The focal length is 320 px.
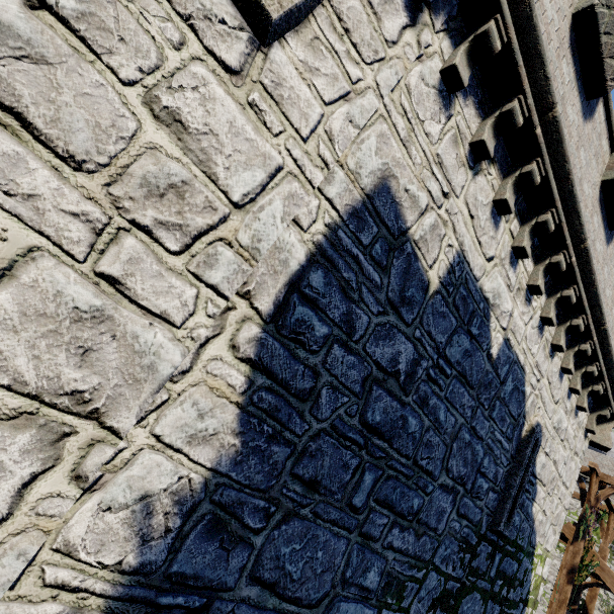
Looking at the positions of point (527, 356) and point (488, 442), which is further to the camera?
point (527, 356)

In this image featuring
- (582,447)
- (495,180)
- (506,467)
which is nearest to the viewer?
(495,180)

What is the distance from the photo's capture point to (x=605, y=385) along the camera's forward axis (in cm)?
857

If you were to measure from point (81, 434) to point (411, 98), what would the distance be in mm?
4343

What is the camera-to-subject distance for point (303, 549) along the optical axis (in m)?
3.38

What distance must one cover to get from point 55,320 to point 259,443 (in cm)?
185

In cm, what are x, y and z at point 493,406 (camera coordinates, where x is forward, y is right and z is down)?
(564, 323, 171)

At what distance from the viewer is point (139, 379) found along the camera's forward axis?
2.25 meters

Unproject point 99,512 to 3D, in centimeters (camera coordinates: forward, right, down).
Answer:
(223, -141, 140)

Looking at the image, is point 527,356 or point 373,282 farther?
point 527,356

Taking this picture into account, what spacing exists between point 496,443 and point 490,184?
4.48 metres

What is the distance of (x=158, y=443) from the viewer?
7.88 ft

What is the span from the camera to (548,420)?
24.3 feet

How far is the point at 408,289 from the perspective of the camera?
392 centimetres

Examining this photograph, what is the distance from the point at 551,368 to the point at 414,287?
543 centimetres

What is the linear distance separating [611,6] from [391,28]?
154 inches

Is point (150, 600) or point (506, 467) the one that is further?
point (506, 467)

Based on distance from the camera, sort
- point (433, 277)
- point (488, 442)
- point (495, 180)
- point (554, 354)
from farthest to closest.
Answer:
1. point (554, 354)
2. point (488, 442)
3. point (495, 180)
4. point (433, 277)

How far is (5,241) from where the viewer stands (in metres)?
1.77

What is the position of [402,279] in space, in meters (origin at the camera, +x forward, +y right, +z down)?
(3.83, 1.13, -0.33)

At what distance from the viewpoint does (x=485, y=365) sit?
530cm

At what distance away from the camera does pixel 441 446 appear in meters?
4.77

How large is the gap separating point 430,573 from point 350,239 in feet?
17.2
